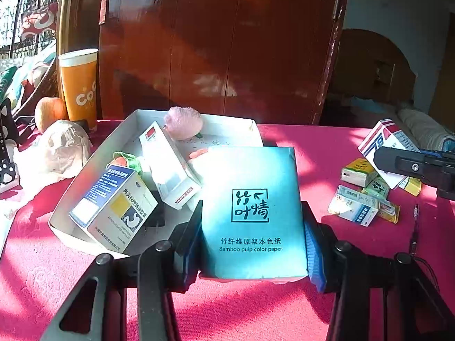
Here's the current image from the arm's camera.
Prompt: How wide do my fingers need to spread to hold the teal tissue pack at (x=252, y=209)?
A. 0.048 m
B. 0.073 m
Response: A

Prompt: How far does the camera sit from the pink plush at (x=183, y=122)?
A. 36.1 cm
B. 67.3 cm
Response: A

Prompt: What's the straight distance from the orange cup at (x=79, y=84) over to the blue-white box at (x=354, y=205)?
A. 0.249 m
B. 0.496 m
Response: B

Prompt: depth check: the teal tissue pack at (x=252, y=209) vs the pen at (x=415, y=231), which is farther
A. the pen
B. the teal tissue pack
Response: A

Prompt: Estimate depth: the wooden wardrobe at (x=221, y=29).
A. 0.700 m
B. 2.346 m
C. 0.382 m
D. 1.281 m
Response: C

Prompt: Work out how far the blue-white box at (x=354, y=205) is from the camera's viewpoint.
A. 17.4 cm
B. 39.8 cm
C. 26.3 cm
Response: C

